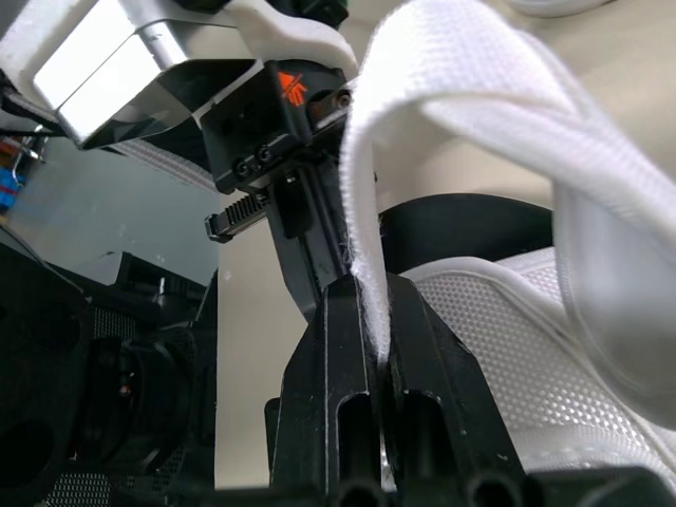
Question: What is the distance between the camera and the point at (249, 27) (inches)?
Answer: 4.4 in

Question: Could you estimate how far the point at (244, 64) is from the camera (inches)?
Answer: 4.3 in

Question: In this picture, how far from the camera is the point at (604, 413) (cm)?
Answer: 8.5 cm

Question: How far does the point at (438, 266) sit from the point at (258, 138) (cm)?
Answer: 6.7 cm

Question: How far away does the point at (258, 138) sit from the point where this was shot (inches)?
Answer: 5.0 in

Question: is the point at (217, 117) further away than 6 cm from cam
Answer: yes

